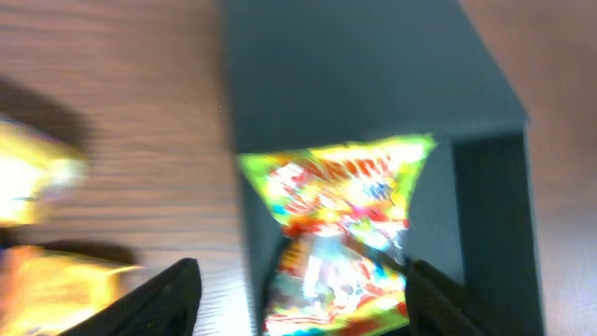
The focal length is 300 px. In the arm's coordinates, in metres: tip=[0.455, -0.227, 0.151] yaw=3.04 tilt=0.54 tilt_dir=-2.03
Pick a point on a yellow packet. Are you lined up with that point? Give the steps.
Yellow packet: pixel (62, 286)
Going straight down, the gripper lands at: (260, 218)
Offset right in the image: about -0.131 m
Offset up in the image: about -0.039 m
Image right, in the arm's axes = (cos(yaw), sin(yaw)) = (cos(3.04), sin(3.04)) = (-0.995, 0.101)
Image up, in the arm's axes = (-sin(yaw), cos(yaw)) = (-0.101, -0.995)
Move = offset right * image right + offset up * image up = -0.131 * (-0.995, 0.101) + (-0.039) * (-0.101, -0.995) = (0.134, 0.026) m
Target = tip + move = (0.455, -0.227) + (0.134, 0.026) = (0.589, -0.201) m
Length of the move = sqrt(0.134^2 + 0.026^2) = 0.136 m
Lined up (within 0.02 m)? 0.136 >= 0.02, so no
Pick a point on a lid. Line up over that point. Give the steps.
Lid: pixel (357, 70)
Going straight down, the gripper lands at: (260, 218)
Offset right in the image: about 0.060 m
Offset up in the image: about 0.106 m
Image right, in the arm's axes = (cos(yaw), sin(yaw)) = (cos(3.04), sin(3.04)) = (-0.995, 0.101)
Image up, in the arm's axes = (-sin(yaw), cos(yaw)) = (-0.101, -0.995)
Move = offset right * image right + offset up * image up = 0.060 * (-0.995, 0.101) + 0.106 * (-0.101, -0.995) = (-0.070, -0.099) m
Target = tip + move = (0.455, -0.227) + (-0.070, -0.099) = (0.385, -0.326) m
Length of the move = sqrt((-0.070)^2 + (-0.099)^2) = 0.121 m
Lined up already (within 0.02 m)? 0.121 >= 0.02, so no
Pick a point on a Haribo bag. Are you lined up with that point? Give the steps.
Haribo bag: pixel (339, 187)
Going straight down, the gripper lands at: (260, 218)
Offset right in the image: about 0.058 m
Offset up in the image: about 0.027 m
Image right, in the arm's axes = (cos(yaw), sin(yaw)) = (cos(3.04), sin(3.04)) = (-0.995, 0.101)
Image up, in the arm's axes = (-sin(yaw), cos(yaw)) = (-0.101, -0.995)
Move = offset right * image right + offset up * image up = 0.058 * (-0.995, 0.101) + 0.027 * (-0.101, -0.995) = (-0.060, -0.021) m
Target = tip + move = (0.455, -0.227) + (-0.060, -0.021) = (0.395, -0.248) m
Length of the move = sqrt((-0.060)^2 + (-0.021)^2) = 0.064 m
Lined up (within 0.02 m)? 0.064 >= 0.02, so no
